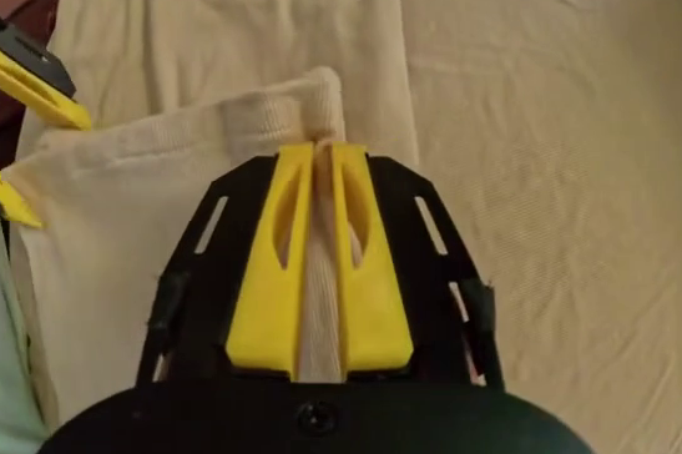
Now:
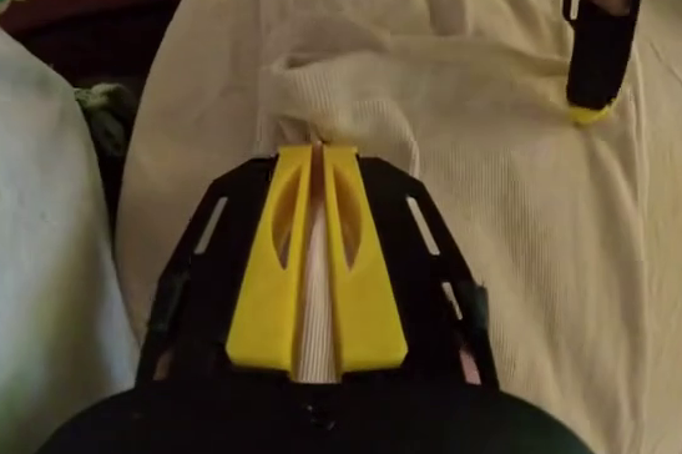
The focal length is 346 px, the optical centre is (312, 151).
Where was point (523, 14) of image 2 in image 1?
[225, 9]
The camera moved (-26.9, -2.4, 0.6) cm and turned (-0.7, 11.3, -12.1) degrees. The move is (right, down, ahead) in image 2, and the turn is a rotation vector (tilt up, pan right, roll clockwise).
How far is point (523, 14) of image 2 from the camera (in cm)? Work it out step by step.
Match in image 1: (225, 9)
Lens distortion: too large to triangulate
Depth ~ 24.3 cm
